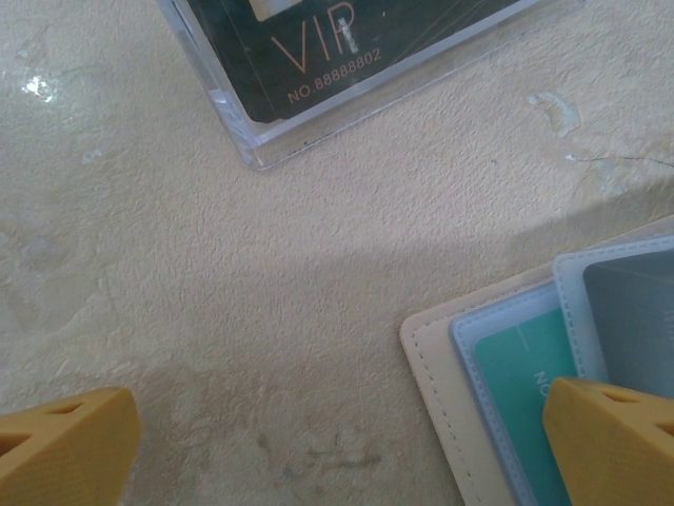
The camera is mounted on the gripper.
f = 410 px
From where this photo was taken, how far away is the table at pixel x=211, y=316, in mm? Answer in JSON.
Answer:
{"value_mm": 106}
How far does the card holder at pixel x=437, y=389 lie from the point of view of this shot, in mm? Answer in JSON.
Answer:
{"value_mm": 104}
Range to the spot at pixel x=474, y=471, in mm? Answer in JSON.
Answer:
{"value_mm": 102}
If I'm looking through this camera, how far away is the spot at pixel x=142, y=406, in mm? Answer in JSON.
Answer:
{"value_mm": 104}
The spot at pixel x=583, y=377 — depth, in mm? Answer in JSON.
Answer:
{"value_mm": 94}
